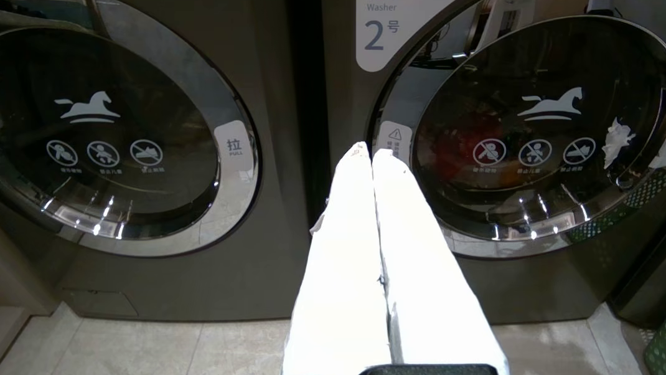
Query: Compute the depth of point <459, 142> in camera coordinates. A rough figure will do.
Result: 69cm
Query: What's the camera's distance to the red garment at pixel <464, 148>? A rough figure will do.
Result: 70cm
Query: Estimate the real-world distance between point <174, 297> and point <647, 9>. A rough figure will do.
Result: 108cm
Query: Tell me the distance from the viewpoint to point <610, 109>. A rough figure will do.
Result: 64cm
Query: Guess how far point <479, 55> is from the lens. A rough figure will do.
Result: 58cm
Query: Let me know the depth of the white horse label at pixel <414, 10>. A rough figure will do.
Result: 54cm
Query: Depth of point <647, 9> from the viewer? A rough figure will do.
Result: 53cm
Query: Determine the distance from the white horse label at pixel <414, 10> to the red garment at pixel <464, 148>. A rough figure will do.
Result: 26cm
